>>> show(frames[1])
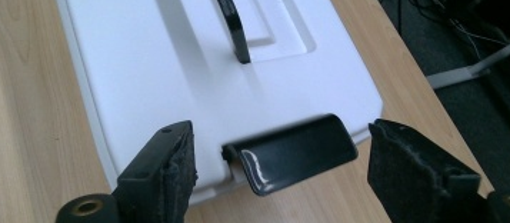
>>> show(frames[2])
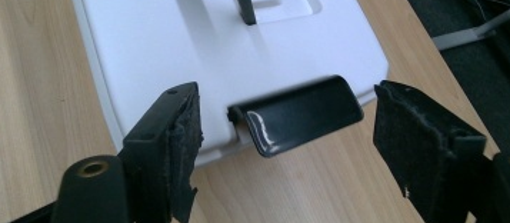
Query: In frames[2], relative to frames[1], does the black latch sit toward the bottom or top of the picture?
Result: Top.
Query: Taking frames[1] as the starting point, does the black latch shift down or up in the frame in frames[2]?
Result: Up.
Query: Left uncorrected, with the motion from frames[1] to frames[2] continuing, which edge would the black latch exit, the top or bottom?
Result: Top.
